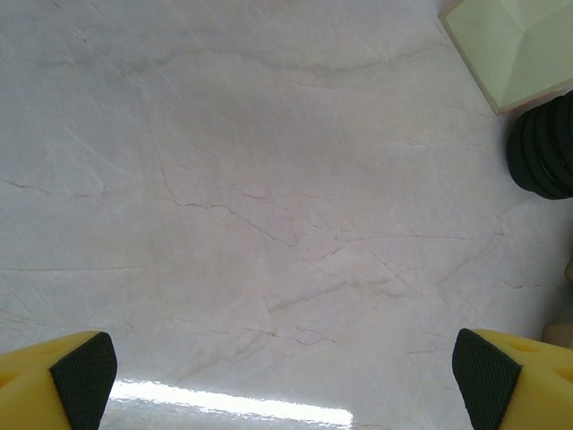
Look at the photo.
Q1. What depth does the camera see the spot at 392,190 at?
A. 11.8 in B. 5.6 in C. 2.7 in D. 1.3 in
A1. A

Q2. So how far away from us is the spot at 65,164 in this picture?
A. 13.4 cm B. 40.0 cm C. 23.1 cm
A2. C

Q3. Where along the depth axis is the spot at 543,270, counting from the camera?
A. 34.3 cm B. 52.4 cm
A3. A

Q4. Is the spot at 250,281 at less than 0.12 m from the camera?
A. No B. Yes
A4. A

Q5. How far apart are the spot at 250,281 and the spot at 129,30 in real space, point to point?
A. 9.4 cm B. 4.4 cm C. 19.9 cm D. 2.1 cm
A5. C

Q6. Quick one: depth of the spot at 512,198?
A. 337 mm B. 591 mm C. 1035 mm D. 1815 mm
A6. A

